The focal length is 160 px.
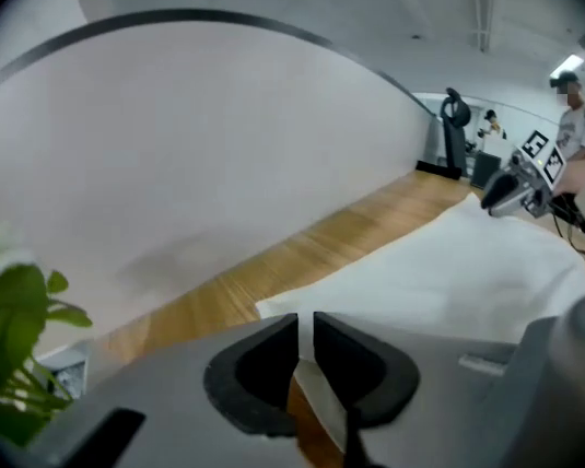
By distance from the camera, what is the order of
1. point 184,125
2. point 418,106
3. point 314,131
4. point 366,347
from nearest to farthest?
1. point 366,347
2. point 184,125
3. point 314,131
4. point 418,106

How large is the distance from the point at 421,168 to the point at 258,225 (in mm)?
672

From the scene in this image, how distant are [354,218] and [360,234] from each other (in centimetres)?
4.7

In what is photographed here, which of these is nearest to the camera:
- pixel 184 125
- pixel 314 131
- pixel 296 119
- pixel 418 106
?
pixel 184 125

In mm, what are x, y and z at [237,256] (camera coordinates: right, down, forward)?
(-60, 25, 176)

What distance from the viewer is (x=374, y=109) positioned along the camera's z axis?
237 millimetres

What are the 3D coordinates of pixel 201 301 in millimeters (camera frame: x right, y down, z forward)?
(-85, 63, 138)

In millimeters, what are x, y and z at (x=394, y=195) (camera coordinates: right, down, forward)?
(218, -84, 314)

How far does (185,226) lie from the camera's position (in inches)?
5.12

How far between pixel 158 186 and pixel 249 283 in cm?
11.5

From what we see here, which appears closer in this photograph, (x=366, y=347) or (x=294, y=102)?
(x=366, y=347)

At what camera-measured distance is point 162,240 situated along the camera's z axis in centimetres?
12.0

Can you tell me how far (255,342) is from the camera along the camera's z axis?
67 millimetres

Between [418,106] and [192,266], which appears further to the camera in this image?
[418,106]

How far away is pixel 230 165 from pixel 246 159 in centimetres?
1.7

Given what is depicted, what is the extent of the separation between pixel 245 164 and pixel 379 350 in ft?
0.545

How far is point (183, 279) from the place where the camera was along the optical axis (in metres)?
0.143

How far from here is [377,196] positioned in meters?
0.314

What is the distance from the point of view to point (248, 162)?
0.477ft

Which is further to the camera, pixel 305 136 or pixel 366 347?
pixel 305 136

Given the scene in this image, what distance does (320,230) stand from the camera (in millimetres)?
224

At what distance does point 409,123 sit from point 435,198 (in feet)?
0.833

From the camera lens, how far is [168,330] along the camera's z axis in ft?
0.364
